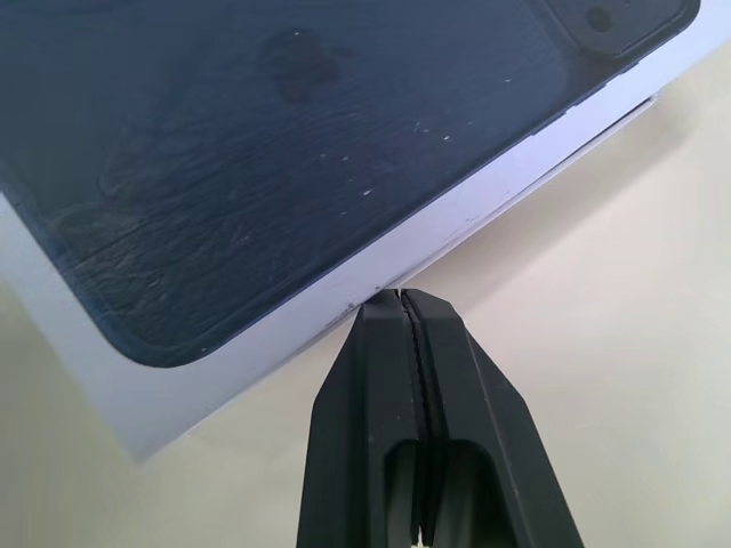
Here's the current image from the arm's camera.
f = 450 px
The real-world distance between the spot at (270,134) and the spot at (74,69) is approximately 42 millimetres.
The z-distance from the camera to the spot at (496,282) is 144 millimetres.
Along the camera's viewing axis, the spot at (543,126) is 103 millimetres out.
Taking depth into account, the spot at (543,126) and the spot at (272,209) are 65 millimetres apart.
The 3D distance between the spot at (321,182) and the spot at (496,282) comes to 75 millimetres.
Measured from the camera, the spot at (146,258) is 87 millimetres away.
